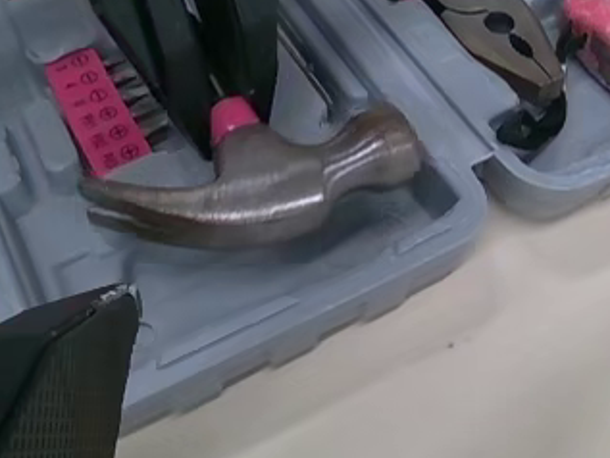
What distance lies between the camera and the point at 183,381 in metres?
0.167

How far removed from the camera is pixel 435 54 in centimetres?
22.2

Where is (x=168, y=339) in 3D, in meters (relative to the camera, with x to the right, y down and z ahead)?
(-0.032, 0.026, 0.180)

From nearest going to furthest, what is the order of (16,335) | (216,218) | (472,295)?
(16,335) < (216,218) < (472,295)

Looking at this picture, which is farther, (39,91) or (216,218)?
(39,91)

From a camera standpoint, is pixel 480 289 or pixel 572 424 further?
pixel 480 289

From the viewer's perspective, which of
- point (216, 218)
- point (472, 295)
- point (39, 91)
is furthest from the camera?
point (39, 91)

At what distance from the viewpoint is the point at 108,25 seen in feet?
0.588

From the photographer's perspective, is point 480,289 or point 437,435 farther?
point 480,289

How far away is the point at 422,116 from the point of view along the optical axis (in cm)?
20.6

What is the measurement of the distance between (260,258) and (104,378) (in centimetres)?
10.2

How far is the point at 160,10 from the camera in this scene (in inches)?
6.78

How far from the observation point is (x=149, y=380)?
16.6 centimetres

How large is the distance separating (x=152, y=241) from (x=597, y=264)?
0.369 feet

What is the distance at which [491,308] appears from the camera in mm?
188

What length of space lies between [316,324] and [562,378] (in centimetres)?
6.0

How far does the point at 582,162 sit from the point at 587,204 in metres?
0.015

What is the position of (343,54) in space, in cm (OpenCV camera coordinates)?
(1.2, -5.1, 22.3)

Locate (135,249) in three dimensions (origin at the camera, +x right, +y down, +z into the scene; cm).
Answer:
(-4.3, 0.5, 19.3)

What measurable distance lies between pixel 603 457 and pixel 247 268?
9.4 centimetres

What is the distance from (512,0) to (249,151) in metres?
0.111

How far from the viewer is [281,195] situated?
172 mm

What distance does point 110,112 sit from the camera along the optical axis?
0.213 m
